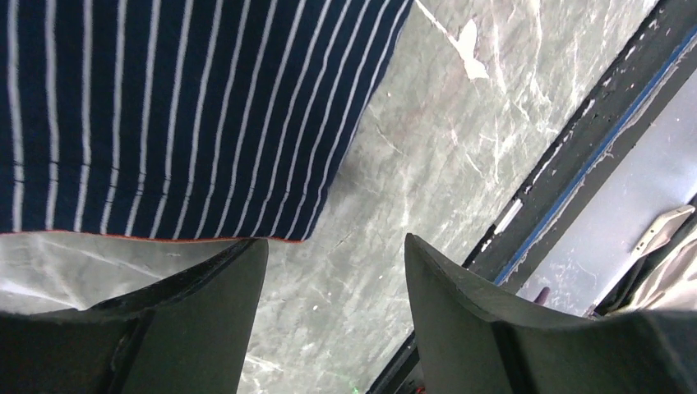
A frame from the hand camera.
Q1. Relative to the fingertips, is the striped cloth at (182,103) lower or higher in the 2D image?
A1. Higher

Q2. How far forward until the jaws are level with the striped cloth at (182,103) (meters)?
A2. Approximately 0.009 m

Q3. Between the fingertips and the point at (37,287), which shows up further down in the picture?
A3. The point at (37,287)

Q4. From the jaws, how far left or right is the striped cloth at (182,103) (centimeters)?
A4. Left: 4.4 cm

